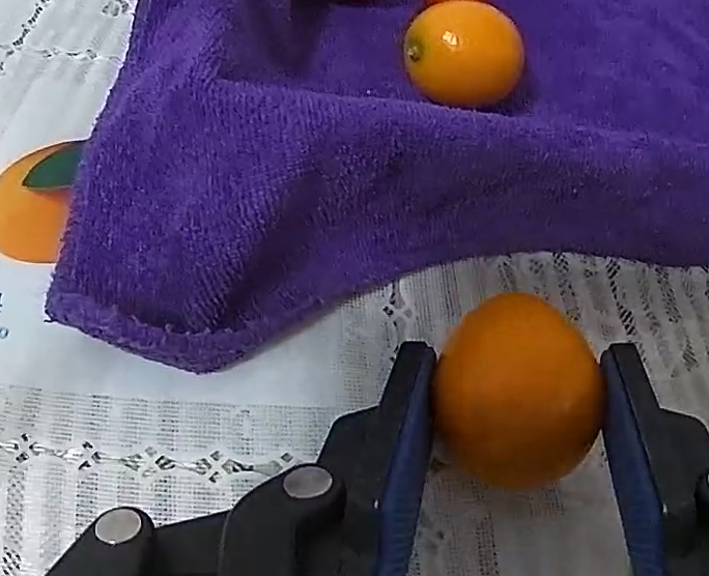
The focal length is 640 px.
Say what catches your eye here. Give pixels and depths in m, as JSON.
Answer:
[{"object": "purple towel", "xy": [611, 103], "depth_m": 0.196}, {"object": "orange", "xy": [519, 393], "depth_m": 0.105}]

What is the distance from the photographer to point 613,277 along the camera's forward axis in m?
0.161

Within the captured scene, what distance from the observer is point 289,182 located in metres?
0.124

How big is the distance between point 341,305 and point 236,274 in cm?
2.9

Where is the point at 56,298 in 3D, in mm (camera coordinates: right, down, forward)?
(-56, 4, 110)

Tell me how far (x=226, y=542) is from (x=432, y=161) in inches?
3.48

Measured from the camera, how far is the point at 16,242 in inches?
5.39

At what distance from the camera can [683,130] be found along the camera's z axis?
7.68 inches

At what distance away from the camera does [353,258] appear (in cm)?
14.1

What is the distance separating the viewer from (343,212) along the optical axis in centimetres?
13.3

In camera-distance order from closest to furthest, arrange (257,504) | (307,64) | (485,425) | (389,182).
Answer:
(257,504), (485,425), (389,182), (307,64)

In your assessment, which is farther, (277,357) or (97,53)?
(97,53)

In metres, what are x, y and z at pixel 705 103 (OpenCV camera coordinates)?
(0.131, -0.069, 0.207)

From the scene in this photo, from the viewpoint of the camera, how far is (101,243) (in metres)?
0.130

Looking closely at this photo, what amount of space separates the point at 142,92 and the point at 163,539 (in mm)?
100

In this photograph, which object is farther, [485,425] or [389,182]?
[389,182]

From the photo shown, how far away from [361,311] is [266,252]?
0.028m

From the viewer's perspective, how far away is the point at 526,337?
11.0cm
